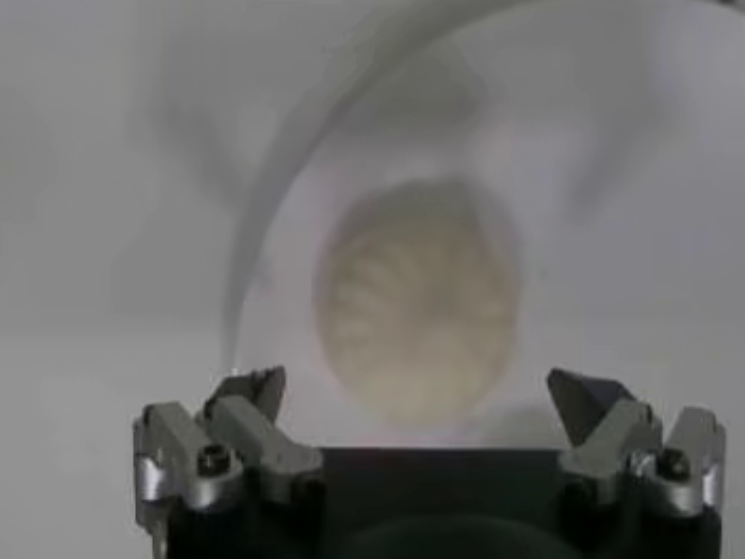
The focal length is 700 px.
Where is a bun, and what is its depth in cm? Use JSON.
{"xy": [415, 297], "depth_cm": 27.7}
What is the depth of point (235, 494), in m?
0.147
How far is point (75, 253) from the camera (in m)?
0.286
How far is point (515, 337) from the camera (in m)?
0.300
